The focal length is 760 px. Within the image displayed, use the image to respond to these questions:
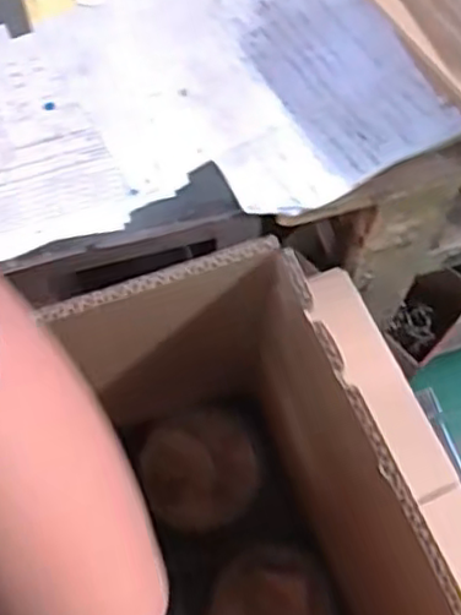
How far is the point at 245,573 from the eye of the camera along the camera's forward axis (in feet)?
1.91

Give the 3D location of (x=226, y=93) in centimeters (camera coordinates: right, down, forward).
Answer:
(-0.4, -18.6, 64.4)

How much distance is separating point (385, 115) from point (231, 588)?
1.292 feet

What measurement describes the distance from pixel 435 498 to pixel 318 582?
0.18m

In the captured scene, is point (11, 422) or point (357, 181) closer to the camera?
point (11, 422)

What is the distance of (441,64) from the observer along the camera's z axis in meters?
0.55

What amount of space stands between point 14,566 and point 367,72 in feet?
1.69

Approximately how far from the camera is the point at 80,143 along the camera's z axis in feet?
2.05

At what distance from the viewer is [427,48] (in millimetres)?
558

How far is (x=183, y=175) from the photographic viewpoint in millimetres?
614

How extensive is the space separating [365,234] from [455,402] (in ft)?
2.16

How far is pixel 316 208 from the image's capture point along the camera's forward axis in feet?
2.01

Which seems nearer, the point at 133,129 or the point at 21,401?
the point at 21,401

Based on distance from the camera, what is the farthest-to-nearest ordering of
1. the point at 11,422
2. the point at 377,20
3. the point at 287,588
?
the point at 377,20, the point at 287,588, the point at 11,422

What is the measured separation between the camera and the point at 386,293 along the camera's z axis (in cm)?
87.6

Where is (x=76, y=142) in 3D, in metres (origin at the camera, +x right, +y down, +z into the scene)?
(-0.129, -0.139, 0.627)

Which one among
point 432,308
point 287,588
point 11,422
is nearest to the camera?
point 11,422

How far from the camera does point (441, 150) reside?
0.63m

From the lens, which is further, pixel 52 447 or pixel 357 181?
pixel 357 181

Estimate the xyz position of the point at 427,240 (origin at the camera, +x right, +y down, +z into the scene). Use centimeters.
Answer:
(20.6, -7.1, 79.7)

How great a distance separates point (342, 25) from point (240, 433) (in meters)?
0.37

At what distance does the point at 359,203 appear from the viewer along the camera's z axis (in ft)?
2.11

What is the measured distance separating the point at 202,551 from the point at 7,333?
0.38 meters
